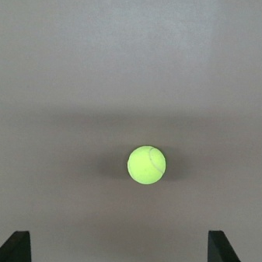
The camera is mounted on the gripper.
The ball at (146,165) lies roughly 31 centimeters from the fingertips.
